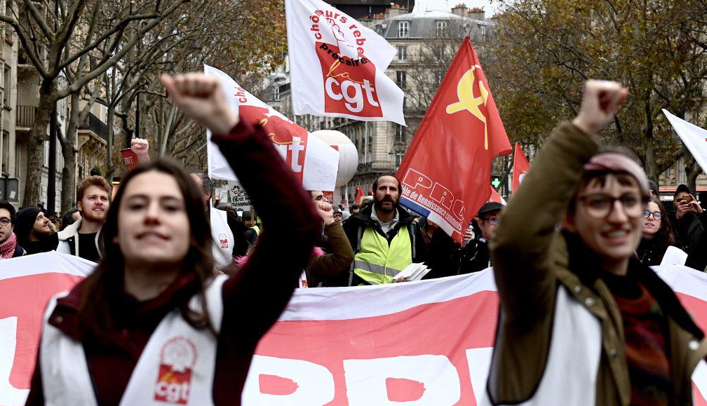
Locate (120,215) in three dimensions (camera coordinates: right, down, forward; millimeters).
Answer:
(-564, 31, 2901)

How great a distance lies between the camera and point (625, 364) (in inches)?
113

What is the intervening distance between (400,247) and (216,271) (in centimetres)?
520

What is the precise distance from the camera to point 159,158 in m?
3.00

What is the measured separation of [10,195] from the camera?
65.0ft

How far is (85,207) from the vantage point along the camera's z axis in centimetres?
679

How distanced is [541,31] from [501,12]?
475 cm

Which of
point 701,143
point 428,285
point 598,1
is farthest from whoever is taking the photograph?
point 598,1

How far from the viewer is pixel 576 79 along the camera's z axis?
1374 inches

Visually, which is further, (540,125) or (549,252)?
(540,125)

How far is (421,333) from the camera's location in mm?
6802

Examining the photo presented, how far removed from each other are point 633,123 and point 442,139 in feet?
98.9

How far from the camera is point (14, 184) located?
20.0m

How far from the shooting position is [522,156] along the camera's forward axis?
12.2 metres

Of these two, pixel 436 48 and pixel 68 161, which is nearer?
pixel 68 161

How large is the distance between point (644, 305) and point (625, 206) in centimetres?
25

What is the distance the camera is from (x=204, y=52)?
34.8m

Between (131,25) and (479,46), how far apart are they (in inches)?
1179

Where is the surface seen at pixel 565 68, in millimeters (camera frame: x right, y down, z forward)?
(6225, -3952, 34795)

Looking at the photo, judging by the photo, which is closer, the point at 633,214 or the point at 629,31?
the point at 633,214

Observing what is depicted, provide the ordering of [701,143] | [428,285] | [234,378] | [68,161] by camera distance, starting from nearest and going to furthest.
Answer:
[234,378] → [428,285] → [701,143] → [68,161]

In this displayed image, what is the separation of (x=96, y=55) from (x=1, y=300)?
30164 millimetres

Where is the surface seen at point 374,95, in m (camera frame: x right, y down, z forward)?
(0.18, -0.91, 10.10)
